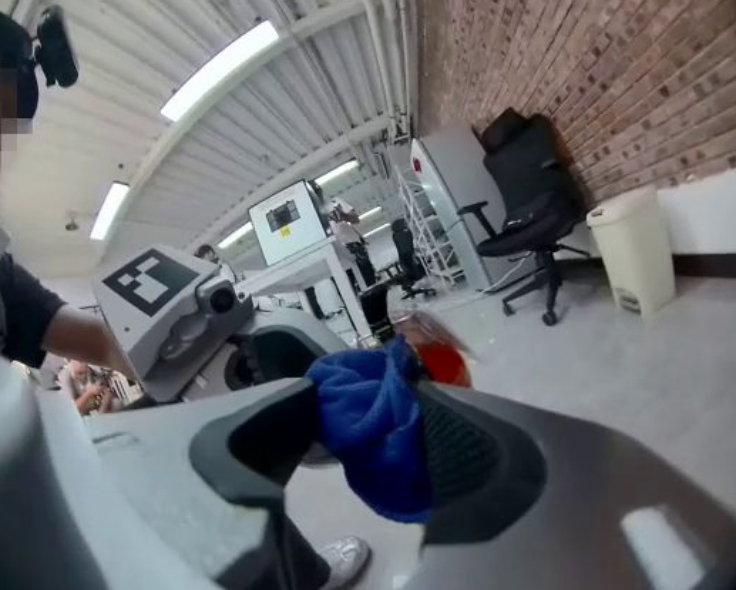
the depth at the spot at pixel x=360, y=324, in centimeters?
Roughly 93.9 cm
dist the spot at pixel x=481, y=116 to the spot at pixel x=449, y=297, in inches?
Roughly 71.6 in
